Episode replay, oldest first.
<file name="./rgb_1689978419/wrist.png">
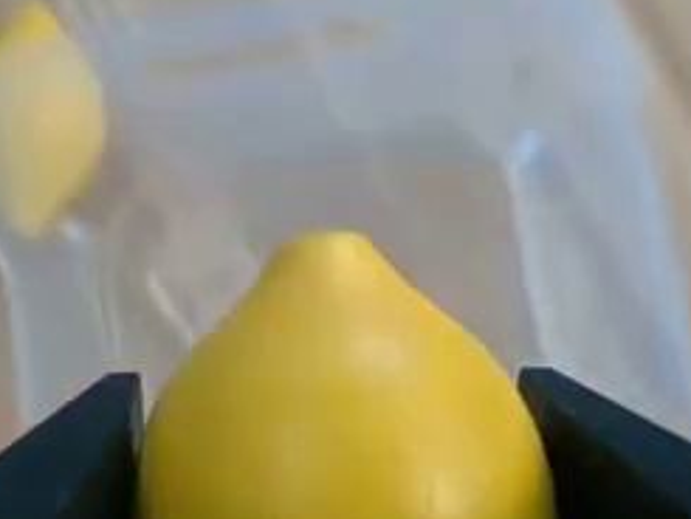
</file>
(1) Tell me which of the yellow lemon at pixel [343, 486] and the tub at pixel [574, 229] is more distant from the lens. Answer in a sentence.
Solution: That would be the tub.
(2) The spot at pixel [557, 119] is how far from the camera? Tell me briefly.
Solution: Roughly 267 millimetres.
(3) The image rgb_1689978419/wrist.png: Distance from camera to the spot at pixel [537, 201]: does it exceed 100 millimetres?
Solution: Yes
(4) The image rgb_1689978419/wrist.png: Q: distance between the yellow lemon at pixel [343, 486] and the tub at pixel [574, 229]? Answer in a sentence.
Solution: I'd say 198 millimetres.
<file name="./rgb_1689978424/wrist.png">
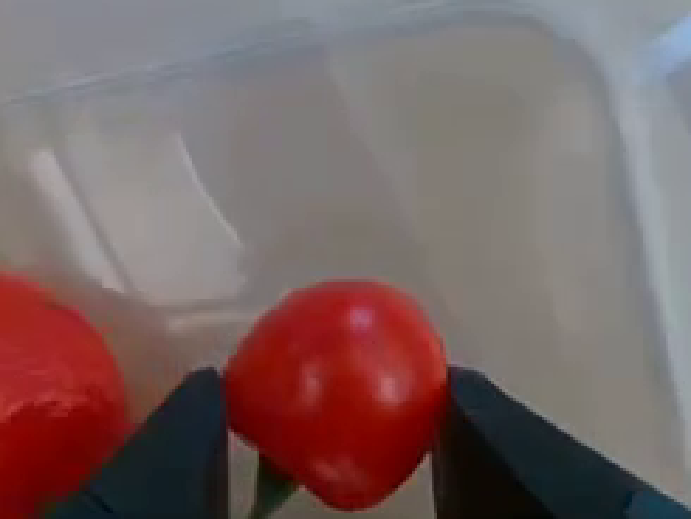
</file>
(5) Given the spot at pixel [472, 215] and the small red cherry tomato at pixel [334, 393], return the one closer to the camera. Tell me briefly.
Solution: Closer: the small red cherry tomato at pixel [334, 393]
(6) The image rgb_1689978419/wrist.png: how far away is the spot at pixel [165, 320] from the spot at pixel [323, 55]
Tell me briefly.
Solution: Roughly 90 millimetres.
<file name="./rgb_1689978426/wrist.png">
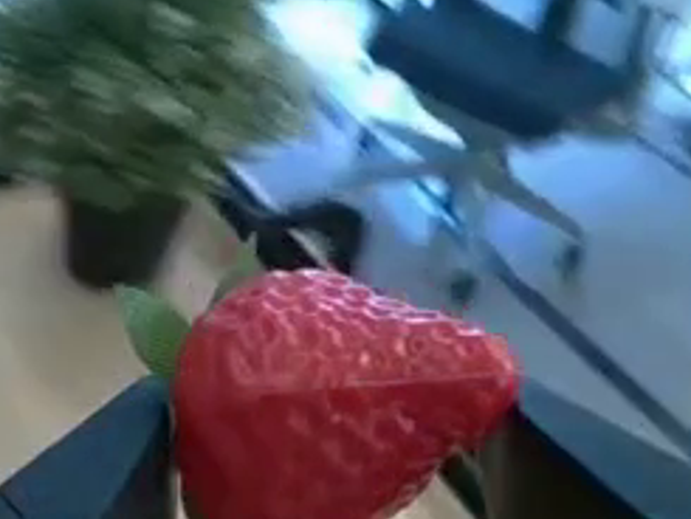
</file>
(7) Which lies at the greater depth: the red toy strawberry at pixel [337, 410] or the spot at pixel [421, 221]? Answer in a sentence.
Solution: The more distant is the spot at pixel [421, 221].
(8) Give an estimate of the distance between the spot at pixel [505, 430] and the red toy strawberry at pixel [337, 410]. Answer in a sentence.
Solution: It comes to 18 millimetres.
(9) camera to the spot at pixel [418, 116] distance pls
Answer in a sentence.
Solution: That's 2776 millimetres.
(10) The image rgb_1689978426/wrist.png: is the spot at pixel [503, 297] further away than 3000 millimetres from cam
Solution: No
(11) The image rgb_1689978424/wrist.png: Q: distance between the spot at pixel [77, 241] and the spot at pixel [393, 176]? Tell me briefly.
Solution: Somewhere around 49 millimetres.
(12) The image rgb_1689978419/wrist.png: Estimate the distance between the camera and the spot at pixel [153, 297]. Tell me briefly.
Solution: Looks like 259 millimetres.
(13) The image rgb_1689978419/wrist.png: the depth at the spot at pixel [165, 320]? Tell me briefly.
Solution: Around 258 millimetres.
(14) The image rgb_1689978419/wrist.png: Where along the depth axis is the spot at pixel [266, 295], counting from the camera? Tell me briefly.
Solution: Around 92 millimetres.
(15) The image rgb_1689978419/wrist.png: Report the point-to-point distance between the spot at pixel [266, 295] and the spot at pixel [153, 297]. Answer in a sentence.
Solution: It's about 173 millimetres.
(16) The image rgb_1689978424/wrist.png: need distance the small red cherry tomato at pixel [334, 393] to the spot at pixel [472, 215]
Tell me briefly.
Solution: Roughly 53 millimetres.
